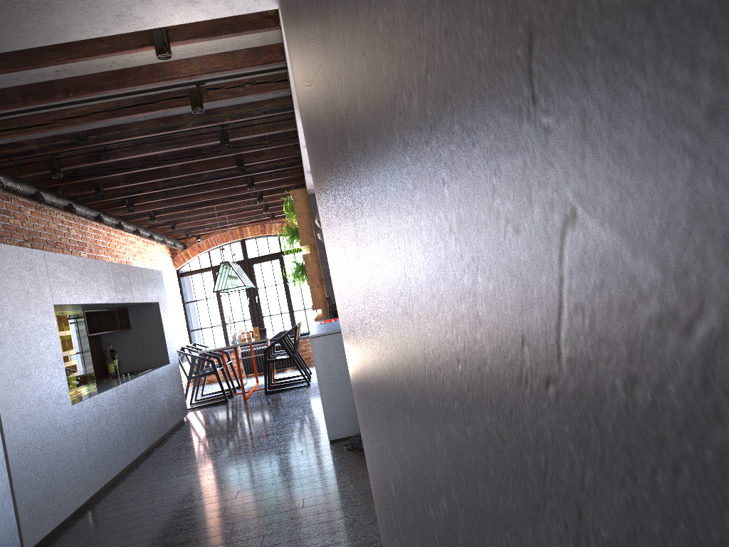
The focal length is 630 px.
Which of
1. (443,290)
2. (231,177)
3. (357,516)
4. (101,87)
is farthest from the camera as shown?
(231,177)

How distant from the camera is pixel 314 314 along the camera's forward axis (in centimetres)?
4833

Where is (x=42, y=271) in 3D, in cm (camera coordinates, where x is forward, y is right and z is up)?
(434, -222, 4)

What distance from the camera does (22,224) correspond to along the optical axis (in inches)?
227

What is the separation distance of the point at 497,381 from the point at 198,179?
7.11 metres

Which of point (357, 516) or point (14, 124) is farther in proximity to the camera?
point (14, 124)

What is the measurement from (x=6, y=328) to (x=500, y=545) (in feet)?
13.5

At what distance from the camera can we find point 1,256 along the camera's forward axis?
381 cm

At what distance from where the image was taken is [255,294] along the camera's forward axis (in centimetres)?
1133

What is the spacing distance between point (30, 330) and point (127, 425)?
171 centimetres

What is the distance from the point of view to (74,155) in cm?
537

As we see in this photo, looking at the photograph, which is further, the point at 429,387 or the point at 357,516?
the point at 357,516

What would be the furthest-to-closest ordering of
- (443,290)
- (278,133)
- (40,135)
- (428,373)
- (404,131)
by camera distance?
1. (278,133)
2. (40,135)
3. (428,373)
4. (404,131)
5. (443,290)

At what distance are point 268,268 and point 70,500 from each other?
145 feet

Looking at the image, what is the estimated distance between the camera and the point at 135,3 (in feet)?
8.37

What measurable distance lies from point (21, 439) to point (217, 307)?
44.4 meters

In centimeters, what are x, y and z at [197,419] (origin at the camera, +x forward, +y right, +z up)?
(735, -194, -165)

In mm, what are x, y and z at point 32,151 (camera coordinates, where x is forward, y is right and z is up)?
(4841, -2547, 968)

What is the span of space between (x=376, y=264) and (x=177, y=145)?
17.3 feet

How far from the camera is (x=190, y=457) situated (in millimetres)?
5313

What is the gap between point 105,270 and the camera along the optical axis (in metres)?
5.62

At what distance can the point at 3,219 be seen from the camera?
214 inches

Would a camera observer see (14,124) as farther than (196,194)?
No
